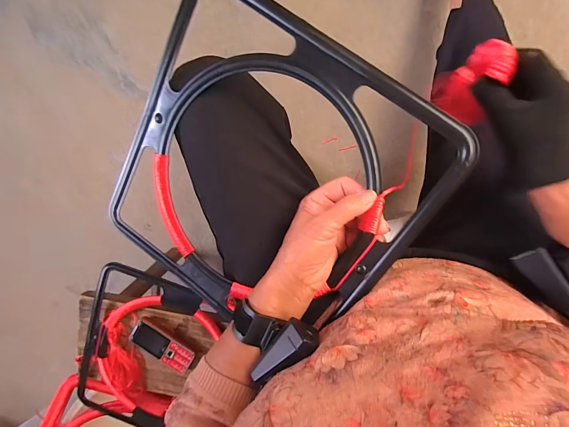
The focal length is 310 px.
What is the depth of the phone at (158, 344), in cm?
60.5
